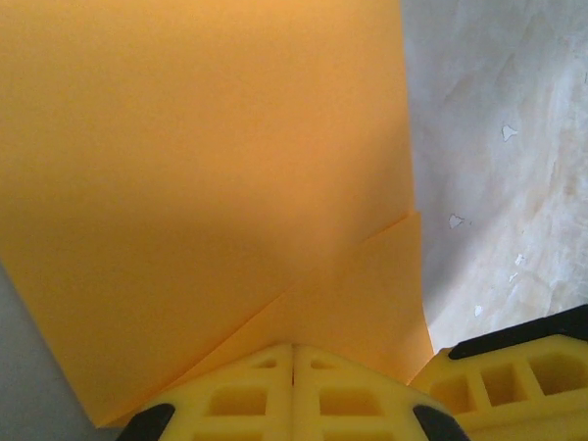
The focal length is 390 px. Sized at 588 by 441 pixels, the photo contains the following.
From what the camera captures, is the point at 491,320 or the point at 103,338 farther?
the point at 491,320

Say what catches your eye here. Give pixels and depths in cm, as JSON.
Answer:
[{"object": "sheet", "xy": [199, 162], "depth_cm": 7.0}]

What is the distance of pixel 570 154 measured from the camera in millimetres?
232

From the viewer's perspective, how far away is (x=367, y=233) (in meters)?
0.11

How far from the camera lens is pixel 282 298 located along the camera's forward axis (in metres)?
0.09

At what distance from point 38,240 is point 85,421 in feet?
0.11

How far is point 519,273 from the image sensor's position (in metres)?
0.20

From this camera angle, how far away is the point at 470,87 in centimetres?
13.5

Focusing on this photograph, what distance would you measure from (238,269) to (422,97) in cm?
7.8

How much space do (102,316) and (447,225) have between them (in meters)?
0.12

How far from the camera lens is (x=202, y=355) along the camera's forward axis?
0.08 meters

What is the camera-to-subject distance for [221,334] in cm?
7.9

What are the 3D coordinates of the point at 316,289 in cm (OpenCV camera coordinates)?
(0.5, 1.7, 9.6)

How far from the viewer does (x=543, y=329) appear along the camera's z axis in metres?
0.09

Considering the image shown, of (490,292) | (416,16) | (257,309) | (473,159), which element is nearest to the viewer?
(257,309)

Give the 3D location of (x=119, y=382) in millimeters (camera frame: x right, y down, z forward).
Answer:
(-30, 28, 66)
